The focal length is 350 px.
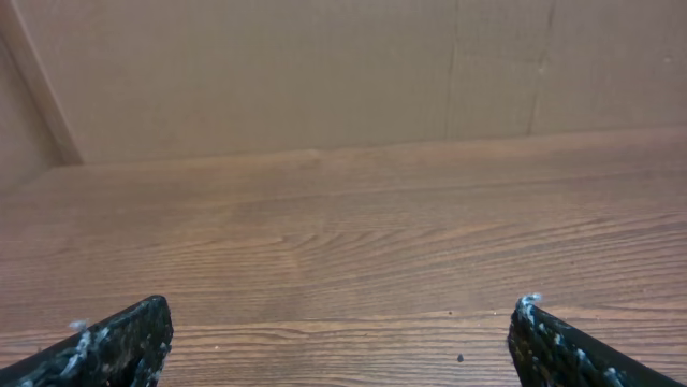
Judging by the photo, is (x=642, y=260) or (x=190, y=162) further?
(x=190, y=162)

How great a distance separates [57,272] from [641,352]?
550 mm

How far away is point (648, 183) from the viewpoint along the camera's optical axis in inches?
17.50

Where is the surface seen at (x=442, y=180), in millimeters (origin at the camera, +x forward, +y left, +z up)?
(493, -139, 20)

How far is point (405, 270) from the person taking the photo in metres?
0.34

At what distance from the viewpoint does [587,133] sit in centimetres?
59.0

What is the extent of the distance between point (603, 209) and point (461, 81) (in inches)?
11.13

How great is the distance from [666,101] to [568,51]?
0.20m

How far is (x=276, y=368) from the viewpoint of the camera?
0.26 meters

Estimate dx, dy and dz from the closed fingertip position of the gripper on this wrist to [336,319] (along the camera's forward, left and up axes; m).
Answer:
(0.204, 0.006, -0.074)

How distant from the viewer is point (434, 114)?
59.4 centimetres

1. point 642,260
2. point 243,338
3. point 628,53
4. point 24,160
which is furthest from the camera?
point 24,160

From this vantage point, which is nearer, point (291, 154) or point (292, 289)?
point (292, 289)

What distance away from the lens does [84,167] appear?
2.075 ft

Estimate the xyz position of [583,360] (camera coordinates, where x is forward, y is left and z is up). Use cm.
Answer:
(6.7, -4.7, -3.2)

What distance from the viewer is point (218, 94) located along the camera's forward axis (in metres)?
0.58

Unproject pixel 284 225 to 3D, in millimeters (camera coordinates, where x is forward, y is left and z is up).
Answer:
(427, 73, -38)

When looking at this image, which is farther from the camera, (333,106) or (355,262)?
(333,106)

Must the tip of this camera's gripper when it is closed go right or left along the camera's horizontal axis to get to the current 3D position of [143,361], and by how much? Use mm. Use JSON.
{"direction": "left", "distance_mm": 47}

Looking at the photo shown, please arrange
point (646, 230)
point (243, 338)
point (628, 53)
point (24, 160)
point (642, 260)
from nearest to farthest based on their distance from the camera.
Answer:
1. point (243, 338)
2. point (642, 260)
3. point (646, 230)
4. point (628, 53)
5. point (24, 160)

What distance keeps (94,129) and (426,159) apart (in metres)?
0.58

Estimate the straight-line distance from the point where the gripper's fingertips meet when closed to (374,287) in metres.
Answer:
0.24

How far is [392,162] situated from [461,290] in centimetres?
27.5

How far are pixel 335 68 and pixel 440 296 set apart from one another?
0.40 m

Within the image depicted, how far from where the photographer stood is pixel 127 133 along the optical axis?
0.61 m

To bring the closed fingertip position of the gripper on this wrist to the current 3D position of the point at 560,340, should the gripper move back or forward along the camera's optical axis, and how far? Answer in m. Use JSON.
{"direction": "back", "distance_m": 0.021}

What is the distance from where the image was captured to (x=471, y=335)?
275mm
